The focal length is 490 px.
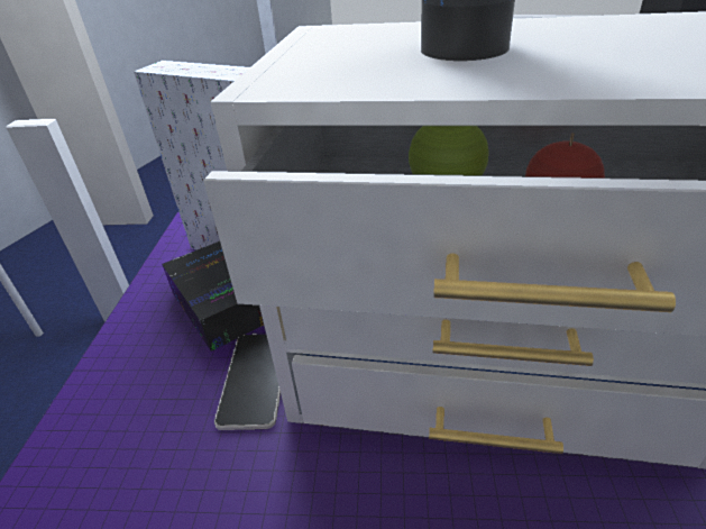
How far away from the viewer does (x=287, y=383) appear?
54.3 cm

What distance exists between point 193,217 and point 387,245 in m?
0.62

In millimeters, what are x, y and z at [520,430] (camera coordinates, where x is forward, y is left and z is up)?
(504, -172, -171)

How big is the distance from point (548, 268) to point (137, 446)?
50.9 cm

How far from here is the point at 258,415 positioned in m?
0.59

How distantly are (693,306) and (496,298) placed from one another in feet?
0.42

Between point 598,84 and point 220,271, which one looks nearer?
point 598,84

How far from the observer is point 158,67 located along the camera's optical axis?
72.0 cm

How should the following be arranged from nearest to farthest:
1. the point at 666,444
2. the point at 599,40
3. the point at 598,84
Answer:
the point at 598,84 < the point at 599,40 < the point at 666,444

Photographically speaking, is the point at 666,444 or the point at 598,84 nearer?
the point at 598,84

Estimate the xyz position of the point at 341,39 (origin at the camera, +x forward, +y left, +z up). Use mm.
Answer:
(488, 11, 223)

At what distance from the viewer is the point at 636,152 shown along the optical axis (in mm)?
492

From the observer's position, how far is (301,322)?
0.46 metres

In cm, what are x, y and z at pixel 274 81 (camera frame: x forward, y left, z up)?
(38.9, 6.3, 14.5)

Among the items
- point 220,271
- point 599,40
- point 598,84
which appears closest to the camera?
point 598,84

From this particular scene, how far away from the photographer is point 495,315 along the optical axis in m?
0.33

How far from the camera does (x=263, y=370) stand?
644 millimetres

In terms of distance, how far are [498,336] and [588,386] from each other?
0.11 metres

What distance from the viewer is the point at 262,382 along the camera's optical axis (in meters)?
0.63

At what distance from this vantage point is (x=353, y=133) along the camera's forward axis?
53.2 centimetres

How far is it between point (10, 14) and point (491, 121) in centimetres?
248.5

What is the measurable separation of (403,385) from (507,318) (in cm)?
19.6
